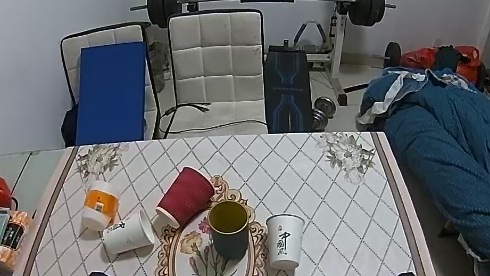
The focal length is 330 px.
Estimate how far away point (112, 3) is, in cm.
164.9
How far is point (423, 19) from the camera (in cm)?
213.4
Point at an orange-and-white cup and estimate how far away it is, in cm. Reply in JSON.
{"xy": [99, 207], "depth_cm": 61.2}
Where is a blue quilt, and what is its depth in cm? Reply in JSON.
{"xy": [482, 192], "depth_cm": 107.0}
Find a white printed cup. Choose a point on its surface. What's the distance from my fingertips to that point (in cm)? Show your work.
Where the fingertips would meet: pixel (254, 270), depth ≈ 12.9 cm
White printed cup: pixel (284, 241), depth ≈ 56.2 cm
Forward = object depth - fingertip depth = 56.2 - 12.9 = 43.3 cm
Right of the fingertips ≈ 5.6 cm
Down from the fingertips ≈ 7.1 cm
Distance = sqrt(forward^2 + right^2 + down^2) = sqrt(43.3^2 + 5.6^2 + 7.1^2) = 44.2 cm
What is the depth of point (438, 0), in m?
1.99
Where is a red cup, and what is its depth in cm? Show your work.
Pixel: (184, 196)
Opposite edges: (172, 217), (204, 176)
Size in the image = sqrt((204 - 172)^2 + (217 - 176)^2) = 52 px
Real size ≈ 10.2 cm
Distance from the camera = focal length * real size / size in the image = 330 * 10.2 / 52 = 64.7 cm
